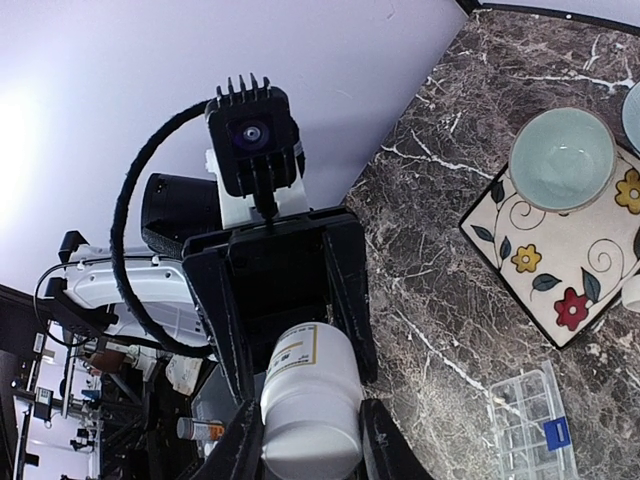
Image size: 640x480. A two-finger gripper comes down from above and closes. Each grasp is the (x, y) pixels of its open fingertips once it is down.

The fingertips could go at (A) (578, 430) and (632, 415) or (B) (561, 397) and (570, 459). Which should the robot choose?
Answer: B

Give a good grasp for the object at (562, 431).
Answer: [[541, 435], [585, 422]]

